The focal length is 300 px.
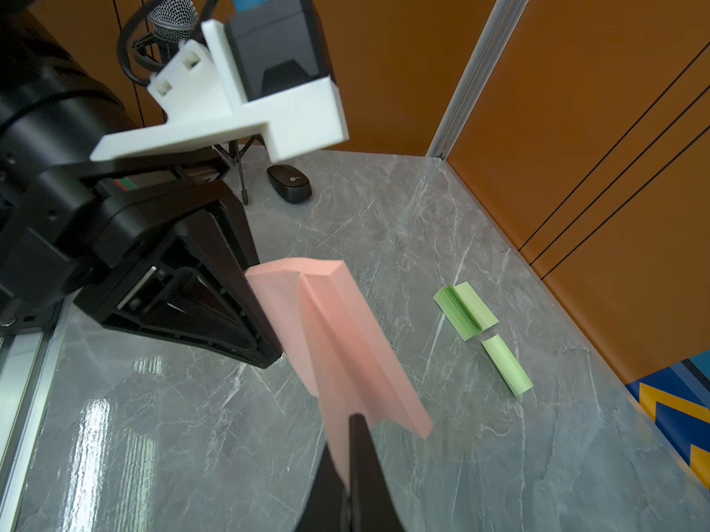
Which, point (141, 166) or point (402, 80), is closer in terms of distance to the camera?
point (141, 166)

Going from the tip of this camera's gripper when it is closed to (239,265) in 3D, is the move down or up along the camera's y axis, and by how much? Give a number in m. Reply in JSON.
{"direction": "up", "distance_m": 0.049}

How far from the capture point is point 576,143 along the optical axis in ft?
1.741

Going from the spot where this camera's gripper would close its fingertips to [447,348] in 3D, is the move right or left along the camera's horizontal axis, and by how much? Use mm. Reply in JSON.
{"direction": "right", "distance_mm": 131}

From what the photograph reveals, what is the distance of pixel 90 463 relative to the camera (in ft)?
0.831

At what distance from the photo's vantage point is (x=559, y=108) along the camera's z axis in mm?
549

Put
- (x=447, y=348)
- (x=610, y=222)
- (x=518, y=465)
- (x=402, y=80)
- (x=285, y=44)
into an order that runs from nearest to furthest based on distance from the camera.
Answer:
(x=285, y=44), (x=518, y=465), (x=447, y=348), (x=610, y=222), (x=402, y=80)

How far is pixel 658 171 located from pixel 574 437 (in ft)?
1.220

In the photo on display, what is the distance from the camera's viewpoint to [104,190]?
97mm

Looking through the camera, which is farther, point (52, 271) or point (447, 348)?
point (447, 348)

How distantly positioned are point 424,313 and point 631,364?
354mm

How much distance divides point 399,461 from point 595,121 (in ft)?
1.897

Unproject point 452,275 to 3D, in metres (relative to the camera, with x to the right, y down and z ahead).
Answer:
(0.167, 0.015, 0.521)

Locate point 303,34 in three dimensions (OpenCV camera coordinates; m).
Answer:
(-0.017, -0.070, 0.095)

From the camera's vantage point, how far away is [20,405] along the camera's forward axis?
264mm

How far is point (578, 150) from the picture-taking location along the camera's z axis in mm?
530

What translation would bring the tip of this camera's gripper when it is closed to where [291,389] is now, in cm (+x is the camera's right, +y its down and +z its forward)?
(-7.0, 8.0, 23.8)

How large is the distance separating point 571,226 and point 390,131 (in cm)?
44.1

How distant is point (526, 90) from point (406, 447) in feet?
2.134

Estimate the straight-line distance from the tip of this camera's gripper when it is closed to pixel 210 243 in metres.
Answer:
0.089

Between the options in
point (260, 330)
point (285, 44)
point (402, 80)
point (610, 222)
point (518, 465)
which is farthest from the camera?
point (402, 80)

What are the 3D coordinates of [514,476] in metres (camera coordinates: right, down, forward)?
(0.179, 0.222, 0.344)

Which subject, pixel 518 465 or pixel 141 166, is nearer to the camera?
pixel 141 166

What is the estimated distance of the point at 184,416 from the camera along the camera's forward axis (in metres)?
0.292

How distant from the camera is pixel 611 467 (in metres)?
0.383

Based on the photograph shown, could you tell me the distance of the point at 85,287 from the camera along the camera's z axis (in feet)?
0.394
